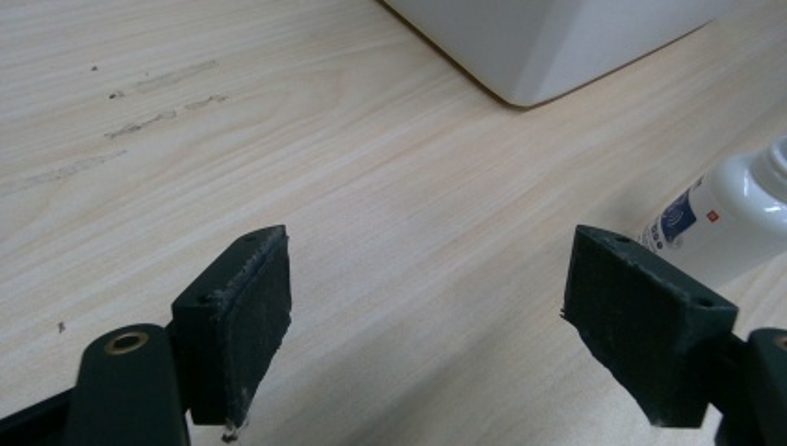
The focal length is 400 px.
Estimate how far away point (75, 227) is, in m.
0.14
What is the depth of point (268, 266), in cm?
8.3
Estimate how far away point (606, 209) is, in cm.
17.5
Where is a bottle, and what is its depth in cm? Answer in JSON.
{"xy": [717, 233], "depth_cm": 12.3}
